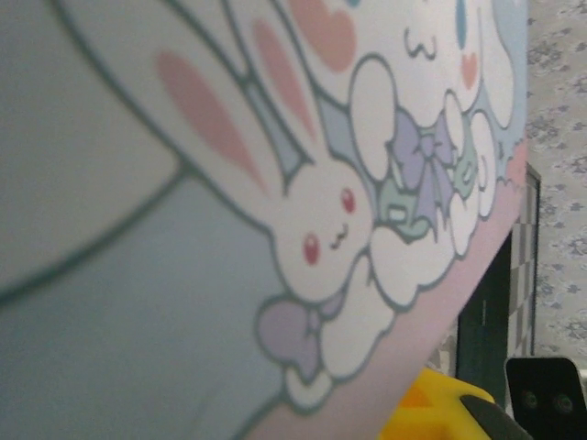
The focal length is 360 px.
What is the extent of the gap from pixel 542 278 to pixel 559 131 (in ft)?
0.711

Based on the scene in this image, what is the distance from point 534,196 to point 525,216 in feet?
0.211

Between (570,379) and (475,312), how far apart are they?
0.483ft

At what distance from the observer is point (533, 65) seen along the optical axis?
55.0cm

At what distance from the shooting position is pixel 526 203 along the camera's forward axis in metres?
0.361

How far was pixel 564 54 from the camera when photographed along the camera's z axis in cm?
52.6

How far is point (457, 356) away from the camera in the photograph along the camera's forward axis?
0.323 meters

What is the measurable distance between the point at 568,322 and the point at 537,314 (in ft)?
0.120

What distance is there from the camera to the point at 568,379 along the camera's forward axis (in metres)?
0.169

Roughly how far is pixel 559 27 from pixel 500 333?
0.500 m

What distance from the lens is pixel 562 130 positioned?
1.706 feet

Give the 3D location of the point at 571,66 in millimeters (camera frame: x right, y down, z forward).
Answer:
(400, -225, 520)

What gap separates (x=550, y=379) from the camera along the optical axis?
0.175 metres

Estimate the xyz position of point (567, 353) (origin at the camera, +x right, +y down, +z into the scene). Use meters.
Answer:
(0.373, 0.184, 0.492)

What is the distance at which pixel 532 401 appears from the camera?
18.0cm

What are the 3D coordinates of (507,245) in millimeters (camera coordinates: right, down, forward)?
(176, 21, 300)

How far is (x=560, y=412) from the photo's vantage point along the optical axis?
0.555ft
